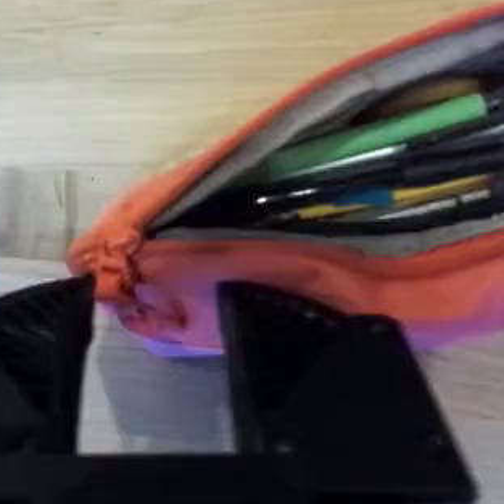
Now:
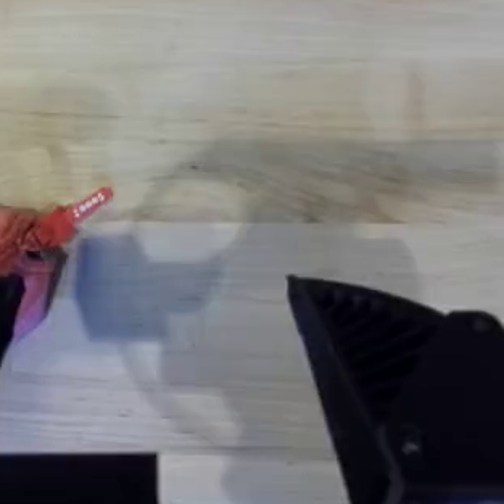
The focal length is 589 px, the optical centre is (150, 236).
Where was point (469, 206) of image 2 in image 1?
out of view
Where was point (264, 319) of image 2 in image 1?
out of view
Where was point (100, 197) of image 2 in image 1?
out of view
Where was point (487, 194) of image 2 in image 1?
out of view
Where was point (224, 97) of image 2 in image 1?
out of view
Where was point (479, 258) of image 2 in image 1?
out of view
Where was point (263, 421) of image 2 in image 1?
out of view
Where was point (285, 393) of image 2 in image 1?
out of view
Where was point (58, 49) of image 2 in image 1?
out of view
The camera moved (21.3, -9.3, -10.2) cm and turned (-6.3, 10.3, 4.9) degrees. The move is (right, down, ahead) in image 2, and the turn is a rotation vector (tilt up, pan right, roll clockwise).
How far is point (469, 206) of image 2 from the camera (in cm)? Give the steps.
Match in image 1: out of view, so can't triangulate
Depth: about 33.3 cm
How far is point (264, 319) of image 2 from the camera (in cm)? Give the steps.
Match in image 1: out of view, so can't triangulate
Depth: about 34.4 cm
